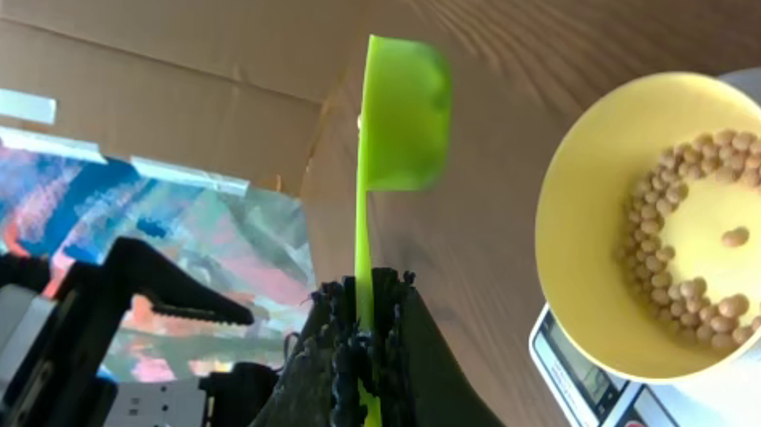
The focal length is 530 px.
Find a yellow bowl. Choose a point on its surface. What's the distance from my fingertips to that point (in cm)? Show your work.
Where the fingertips would meet: pixel (351, 335), depth ≈ 9.5 cm
Yellow bowl: pixel (677, 105), depth ≈ 22.1 cm
Forward = object depth - fingertip depth = 22.1 - 9.5 = 12.6 cm
Right of the fingertips ≈ 13.9 cm
Down from the fingertips ≈ -5.1 cm
Distance = √(forward² + right² + down²) = √(12.6² + 13.9² + (-5.1)²) = 19.4 cm
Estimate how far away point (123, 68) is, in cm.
93.7
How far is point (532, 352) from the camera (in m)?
0.338
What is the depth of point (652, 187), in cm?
24.4
